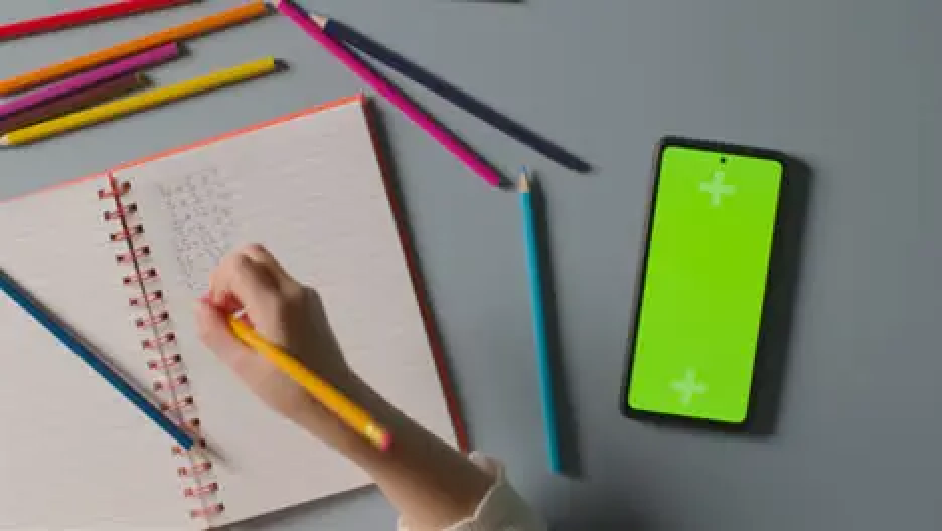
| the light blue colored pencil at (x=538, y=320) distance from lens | 41 inches |
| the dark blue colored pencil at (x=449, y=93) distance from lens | 41 inches |
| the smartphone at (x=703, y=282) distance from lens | 41 inches |
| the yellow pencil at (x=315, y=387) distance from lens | 34 inches |
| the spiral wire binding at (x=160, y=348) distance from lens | 41 inches |
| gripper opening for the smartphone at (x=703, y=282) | 3 inches |
